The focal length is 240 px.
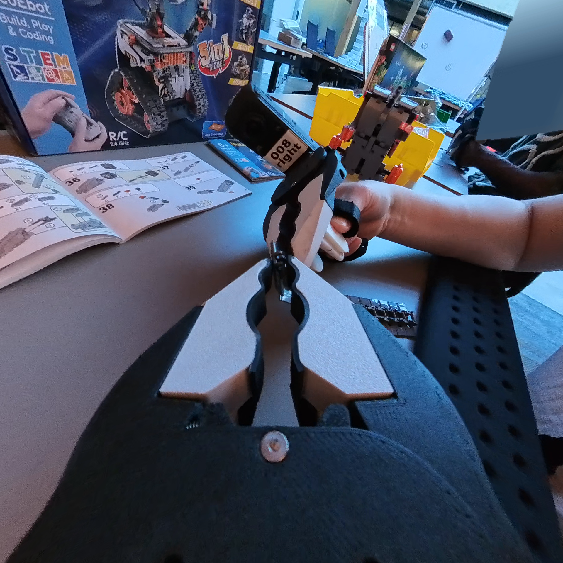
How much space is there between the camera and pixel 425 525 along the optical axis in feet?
0.13

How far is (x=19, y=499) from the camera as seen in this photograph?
0.10 metres

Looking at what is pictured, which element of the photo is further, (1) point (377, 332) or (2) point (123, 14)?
(2) point (123, 14)

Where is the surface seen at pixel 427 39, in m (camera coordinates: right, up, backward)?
(1.694, 2.816, -2.748)

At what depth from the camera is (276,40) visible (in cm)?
230.6

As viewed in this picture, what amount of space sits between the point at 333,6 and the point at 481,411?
7.25 metres

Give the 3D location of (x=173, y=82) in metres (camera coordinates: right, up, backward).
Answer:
(-0.141, 0.260, -0.309)

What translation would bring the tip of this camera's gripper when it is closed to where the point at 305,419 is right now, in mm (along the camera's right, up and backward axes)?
(16, -107, -6)

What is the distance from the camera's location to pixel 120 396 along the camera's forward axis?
2.51 inches

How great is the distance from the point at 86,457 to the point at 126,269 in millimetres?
173

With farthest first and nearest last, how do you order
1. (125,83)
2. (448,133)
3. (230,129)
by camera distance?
(448,133) → (125,83) → (230,129)

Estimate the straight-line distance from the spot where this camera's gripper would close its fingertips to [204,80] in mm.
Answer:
347

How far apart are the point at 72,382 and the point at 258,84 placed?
4.68 m

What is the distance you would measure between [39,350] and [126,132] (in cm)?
29.0

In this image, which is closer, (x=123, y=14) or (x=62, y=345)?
(x=62, y=345)

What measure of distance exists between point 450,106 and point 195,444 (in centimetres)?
424.1

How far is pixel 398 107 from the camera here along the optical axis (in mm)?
314

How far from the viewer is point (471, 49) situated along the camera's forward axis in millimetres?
2602

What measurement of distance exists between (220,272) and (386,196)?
0.632 feet

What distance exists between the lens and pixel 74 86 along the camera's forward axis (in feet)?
0.79

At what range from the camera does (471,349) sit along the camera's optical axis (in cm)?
22.1

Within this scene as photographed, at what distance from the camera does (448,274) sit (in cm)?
30.5

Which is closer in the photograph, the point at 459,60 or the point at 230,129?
the point at 230,129

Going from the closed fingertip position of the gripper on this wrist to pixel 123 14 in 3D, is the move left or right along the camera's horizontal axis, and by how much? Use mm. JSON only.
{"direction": "left", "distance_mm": 158}

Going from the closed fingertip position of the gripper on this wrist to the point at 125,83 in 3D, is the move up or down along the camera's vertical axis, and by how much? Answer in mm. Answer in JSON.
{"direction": "up", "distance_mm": 214}

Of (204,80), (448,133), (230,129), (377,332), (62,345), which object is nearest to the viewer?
(377,332)

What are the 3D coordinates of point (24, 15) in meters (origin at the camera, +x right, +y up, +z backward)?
(-0.212, 0.220, -0.195)
